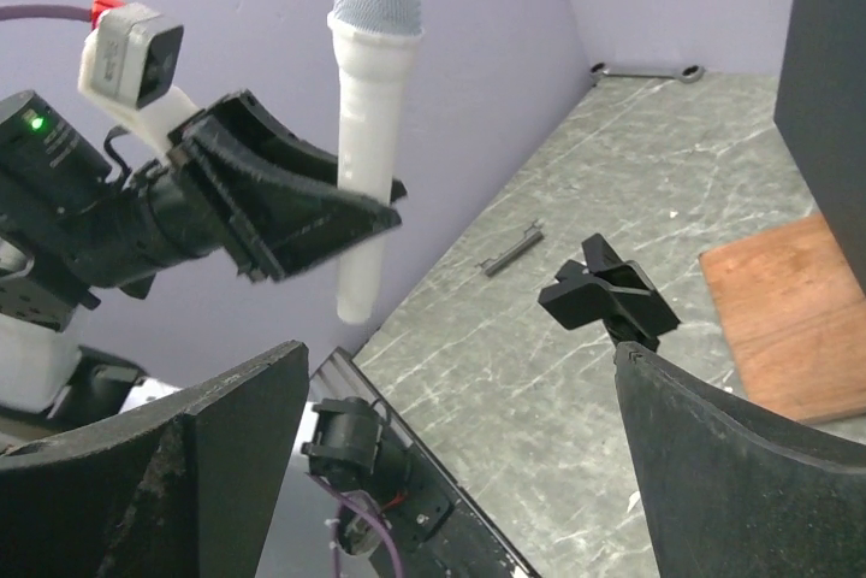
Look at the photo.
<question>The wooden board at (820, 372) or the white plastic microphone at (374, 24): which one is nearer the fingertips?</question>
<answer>The white plastic microphone</answer>
